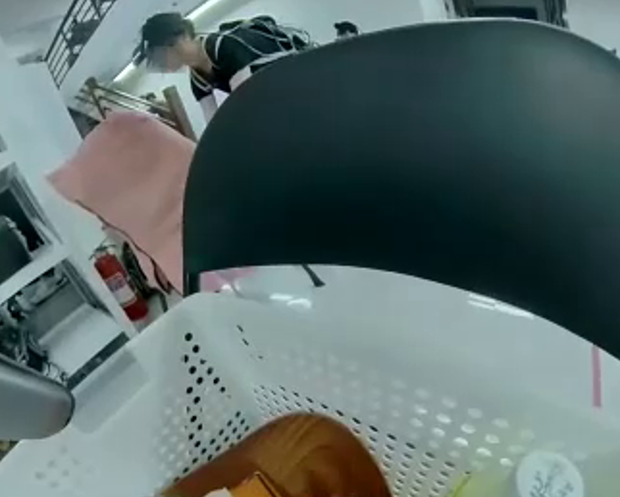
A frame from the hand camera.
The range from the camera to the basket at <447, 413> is 151 millimeters.
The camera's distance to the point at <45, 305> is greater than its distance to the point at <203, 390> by 1043 millimeters.
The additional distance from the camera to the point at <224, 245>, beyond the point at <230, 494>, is 117 millimeters.
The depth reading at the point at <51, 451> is 130 millimeters.
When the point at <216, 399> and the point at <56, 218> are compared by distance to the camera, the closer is the point at <216, 399>.
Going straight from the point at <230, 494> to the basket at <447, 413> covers 182 millimeters.
